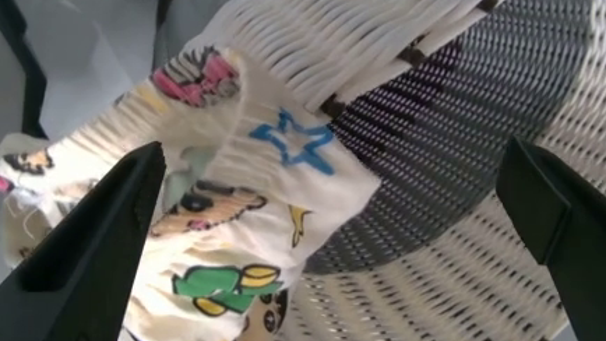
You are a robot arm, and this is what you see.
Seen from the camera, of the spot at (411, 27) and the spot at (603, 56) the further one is the spot at (603, 56).
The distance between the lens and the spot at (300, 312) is 344 mm.
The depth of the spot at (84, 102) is 547 mm.
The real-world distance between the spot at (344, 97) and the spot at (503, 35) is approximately 467 mm.
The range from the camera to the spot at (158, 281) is 156 mm.
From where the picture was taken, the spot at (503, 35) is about 546 mm away.
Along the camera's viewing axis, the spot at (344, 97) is 164 mm out.
